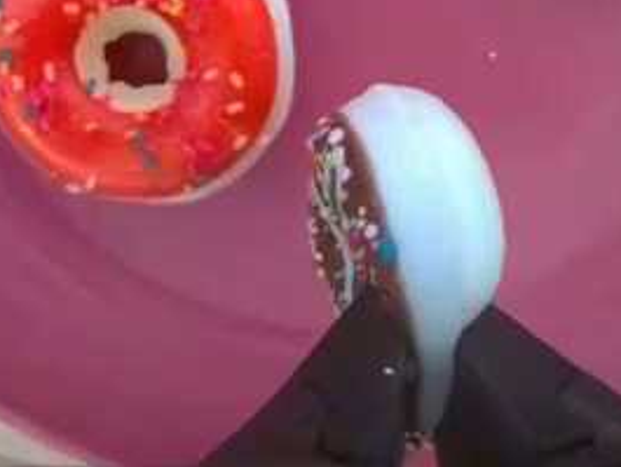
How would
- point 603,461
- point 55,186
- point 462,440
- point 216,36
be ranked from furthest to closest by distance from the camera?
point 55,186 > point 216,36 > point 462,440 > point 603,461

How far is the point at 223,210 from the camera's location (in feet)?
0.46

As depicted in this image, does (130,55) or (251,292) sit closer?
(130,55)

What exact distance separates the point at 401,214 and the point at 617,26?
0.219 feet

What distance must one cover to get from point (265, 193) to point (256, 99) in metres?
0.03

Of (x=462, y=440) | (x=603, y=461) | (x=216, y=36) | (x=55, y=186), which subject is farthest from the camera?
(x=55, y=186)

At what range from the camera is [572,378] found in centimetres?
7.5

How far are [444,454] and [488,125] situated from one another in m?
0.07

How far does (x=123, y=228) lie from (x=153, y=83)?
0.03 m

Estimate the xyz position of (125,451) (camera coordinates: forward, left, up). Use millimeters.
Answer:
(140, 33, -38)

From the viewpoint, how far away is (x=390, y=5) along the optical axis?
5.04 inches

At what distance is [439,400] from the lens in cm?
9.1

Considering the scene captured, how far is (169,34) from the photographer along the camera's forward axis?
11.8 cm

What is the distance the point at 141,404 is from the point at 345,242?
0.188ft

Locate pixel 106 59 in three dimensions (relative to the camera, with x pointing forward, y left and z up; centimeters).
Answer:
(12.1, 3.2, 2.7)

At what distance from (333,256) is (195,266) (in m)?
0.04

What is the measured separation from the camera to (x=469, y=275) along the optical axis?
3.65 inches

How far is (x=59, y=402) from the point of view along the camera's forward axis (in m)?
0.14

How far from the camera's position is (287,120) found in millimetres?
135

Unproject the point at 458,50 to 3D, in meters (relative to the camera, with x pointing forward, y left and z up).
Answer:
(0.132, -0.026, 0.032)

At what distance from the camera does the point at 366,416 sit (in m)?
0.07

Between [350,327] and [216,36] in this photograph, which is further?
[216,36]

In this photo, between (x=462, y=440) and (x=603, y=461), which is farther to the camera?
(x=462, y=440)
